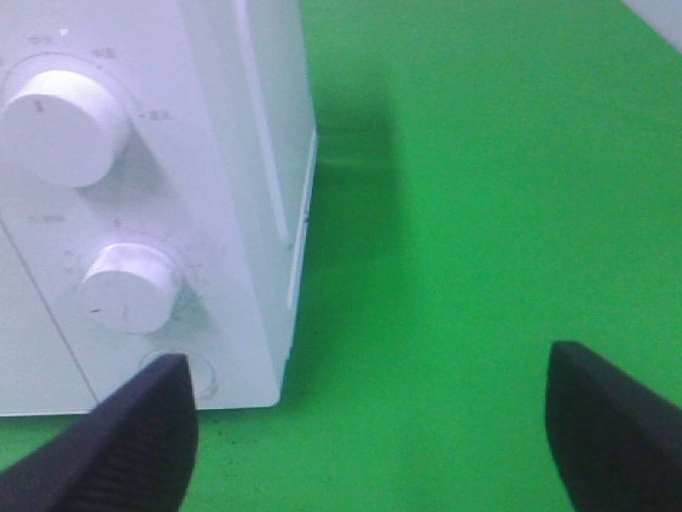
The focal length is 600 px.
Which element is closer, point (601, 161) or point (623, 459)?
point (623, 459)

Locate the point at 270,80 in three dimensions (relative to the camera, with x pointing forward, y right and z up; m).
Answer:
(0.307, -0.036, 0.090)

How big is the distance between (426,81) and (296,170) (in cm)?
35.0

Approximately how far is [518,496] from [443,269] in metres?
0.171

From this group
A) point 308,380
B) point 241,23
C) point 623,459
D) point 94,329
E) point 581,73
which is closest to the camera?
point 623,459

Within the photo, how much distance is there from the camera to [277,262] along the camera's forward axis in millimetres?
326

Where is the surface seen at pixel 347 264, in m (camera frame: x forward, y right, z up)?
(0.431, 0.005, -0.006)

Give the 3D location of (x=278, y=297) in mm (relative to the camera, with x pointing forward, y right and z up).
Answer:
(325, -33, -22)

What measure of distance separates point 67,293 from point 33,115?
9.5cm

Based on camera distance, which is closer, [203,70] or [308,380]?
[203,70]

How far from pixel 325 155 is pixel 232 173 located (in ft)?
1.068

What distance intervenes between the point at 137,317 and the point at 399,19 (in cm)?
73.4

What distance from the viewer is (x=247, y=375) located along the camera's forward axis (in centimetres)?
29.9

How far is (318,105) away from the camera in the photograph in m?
0.643

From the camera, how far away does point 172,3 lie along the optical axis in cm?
19.2

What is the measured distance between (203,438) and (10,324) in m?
0.108

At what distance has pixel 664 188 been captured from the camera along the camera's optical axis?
0.501 meters

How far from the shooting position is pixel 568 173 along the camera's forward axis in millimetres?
523

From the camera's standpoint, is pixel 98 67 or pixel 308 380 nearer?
pixel 98 67

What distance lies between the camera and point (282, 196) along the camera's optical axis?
0.331 meters

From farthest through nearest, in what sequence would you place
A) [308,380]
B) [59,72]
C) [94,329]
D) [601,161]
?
1. [601,161]
2. [308,380]
3. [94,329]
4. [59,72]

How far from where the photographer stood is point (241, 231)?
249 millimetres

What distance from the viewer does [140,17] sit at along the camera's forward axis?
0.196m
